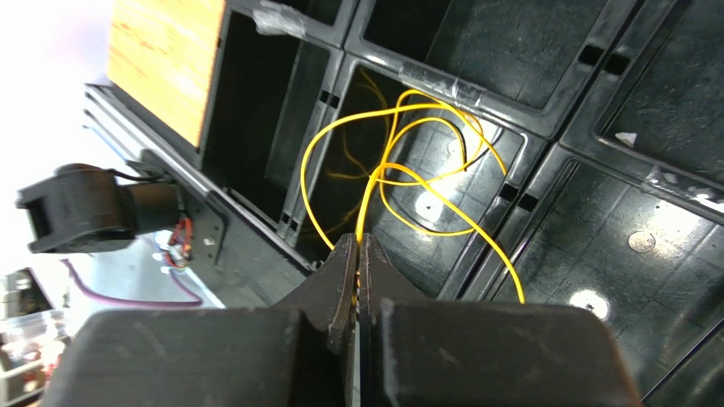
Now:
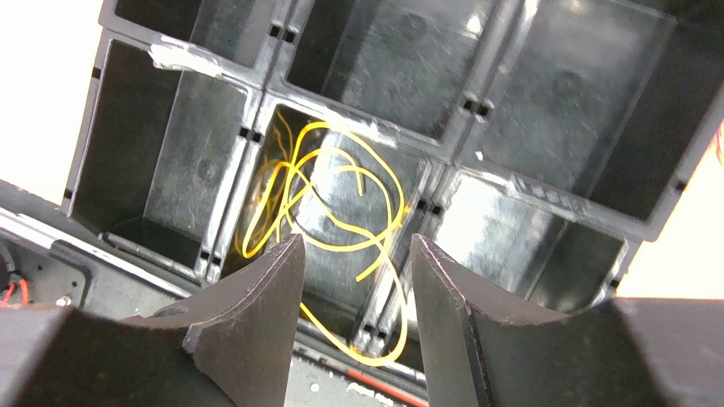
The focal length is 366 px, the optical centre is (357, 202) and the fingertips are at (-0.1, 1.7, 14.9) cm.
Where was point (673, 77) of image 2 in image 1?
out of view
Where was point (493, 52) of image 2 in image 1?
out of view
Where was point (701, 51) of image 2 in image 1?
out of view
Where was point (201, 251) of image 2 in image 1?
[283, 213]
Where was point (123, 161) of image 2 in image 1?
[244, 124]
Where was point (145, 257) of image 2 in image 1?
[255, 213]
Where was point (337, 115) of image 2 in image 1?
[412, 76]
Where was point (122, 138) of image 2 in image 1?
[241, 102]
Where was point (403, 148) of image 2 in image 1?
[489, 117]
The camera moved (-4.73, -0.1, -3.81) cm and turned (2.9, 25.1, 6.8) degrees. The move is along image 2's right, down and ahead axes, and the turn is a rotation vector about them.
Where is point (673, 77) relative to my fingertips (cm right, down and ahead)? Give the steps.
Same point in image 1: out of view, so can't triangulate
Depth by eye ≈ 23.1 cm
Right of the camera ≈ 20.2 cm
Down from the camera ≈ -8.0 cm
From the fingertips = (right, down, depth) - fingertips = (20.2, -8.0, 23.1) - (-0.1, 1.7, 14.9) = (20.3, -9.7, 8.2) cm
Is that point where the fingertips would close? no
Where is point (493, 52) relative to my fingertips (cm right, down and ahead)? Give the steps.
Same point in image 1: out of view, so can't triangulate
Depth by eye ≈ 19.9 cm
Right of the camera = (x - centre x) · depth / focal length = (493 - 357) · 19.9 / 366 = 7.4 cm
Down from the camera = (y - centre y) · depth / focal length = (52 - 202) · 19.9 / 366 = -8.2 cm
From the fingertips = (right, down, depth) - fingertips = (7.4, -8.2, 19.9) - (-0.1, 1.7, 14.9) = (7.5, -9.9, 5.0) cm
Is that point where the fingertips would close? no
